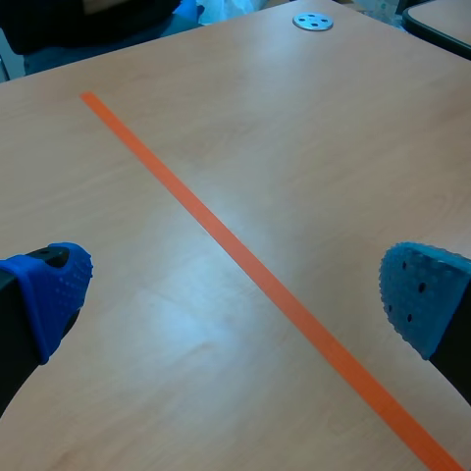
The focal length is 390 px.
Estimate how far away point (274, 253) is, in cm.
38.3
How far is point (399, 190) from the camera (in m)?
0.447
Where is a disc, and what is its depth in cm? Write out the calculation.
Pixel: (312, 19)
Opposite edges: (292, 21), (333, 21)
Size in pixels = 333 - 292 = 41 px
Physical size ~ 8.0 cm
Depth = focal length * physical size / size in pixels = 390 * 8.0 / 41 = 76.1 cm
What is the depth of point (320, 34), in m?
0.707
